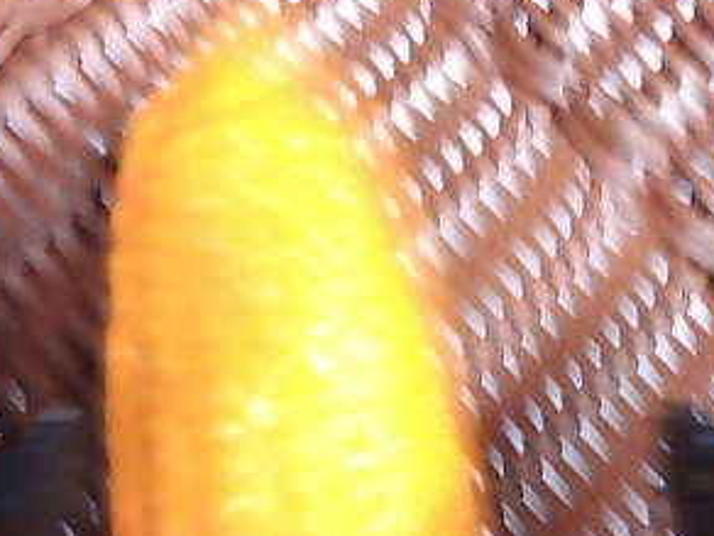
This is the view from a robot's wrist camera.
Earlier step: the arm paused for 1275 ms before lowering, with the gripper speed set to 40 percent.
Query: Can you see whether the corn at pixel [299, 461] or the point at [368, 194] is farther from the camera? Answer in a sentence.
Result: Between the point at [368, 194] and the corn at pixel [299, 461], the one that lies farther from the camera is the point at [368, 194].
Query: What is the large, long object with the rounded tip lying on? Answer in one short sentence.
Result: It is lying on a brown and white woven-looking surface.
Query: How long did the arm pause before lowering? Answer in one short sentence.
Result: The arm paused for 1275 ms.
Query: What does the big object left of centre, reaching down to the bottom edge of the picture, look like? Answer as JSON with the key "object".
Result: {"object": "corn"}
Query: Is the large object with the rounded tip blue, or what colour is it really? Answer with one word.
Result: Yellow
